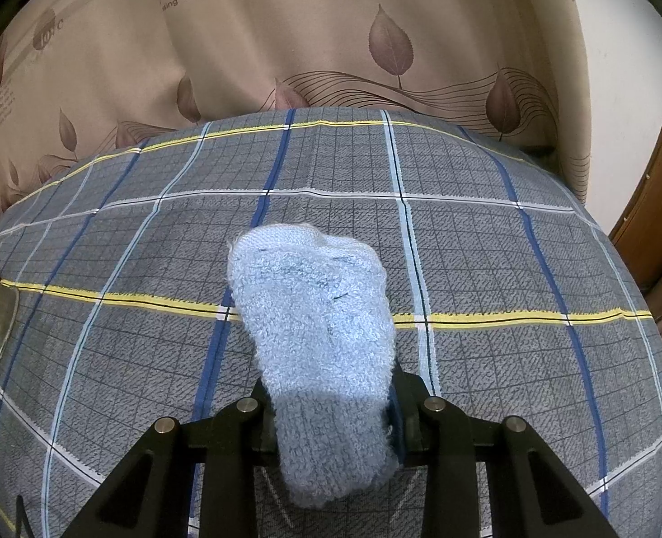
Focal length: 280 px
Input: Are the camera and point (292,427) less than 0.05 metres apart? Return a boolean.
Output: False
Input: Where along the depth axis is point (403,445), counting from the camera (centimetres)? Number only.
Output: 6.2
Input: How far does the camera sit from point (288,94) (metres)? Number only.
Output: 0.295
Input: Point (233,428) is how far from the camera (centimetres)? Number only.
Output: 6.5
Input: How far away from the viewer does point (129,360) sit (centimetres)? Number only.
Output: 11.9
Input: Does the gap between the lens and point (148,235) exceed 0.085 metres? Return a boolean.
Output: True
